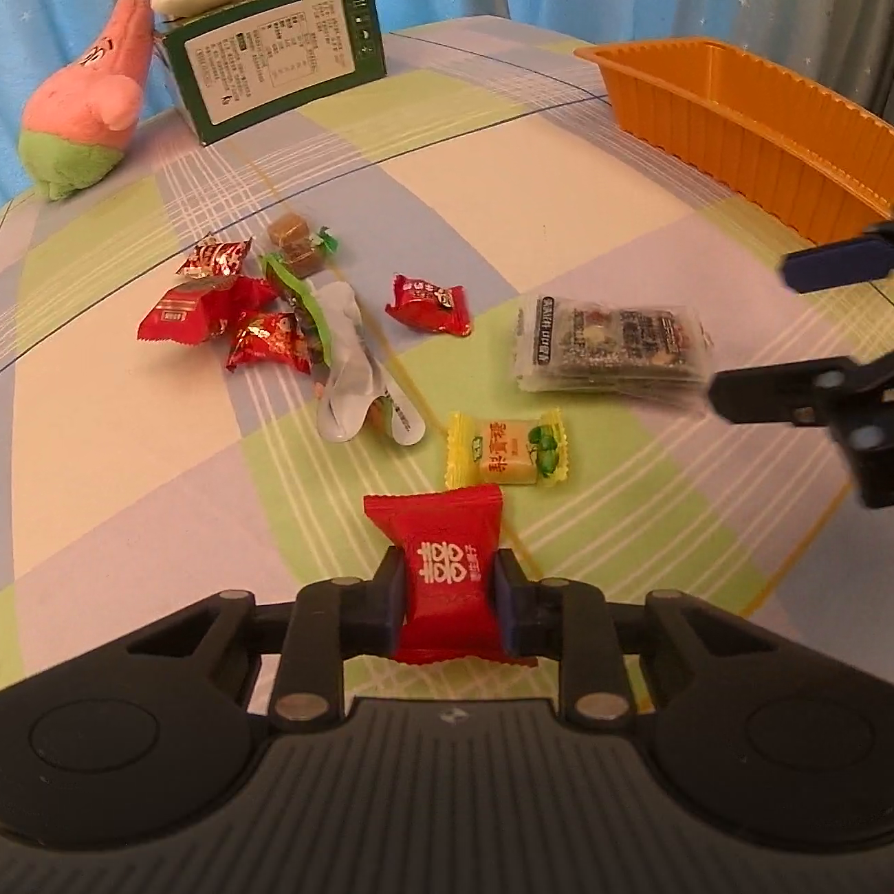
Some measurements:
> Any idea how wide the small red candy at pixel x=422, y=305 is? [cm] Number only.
2
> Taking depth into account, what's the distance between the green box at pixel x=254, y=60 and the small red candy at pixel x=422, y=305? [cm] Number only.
36
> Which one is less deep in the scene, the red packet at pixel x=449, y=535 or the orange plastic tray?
red packet
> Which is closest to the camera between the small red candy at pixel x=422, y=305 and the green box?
small red candy
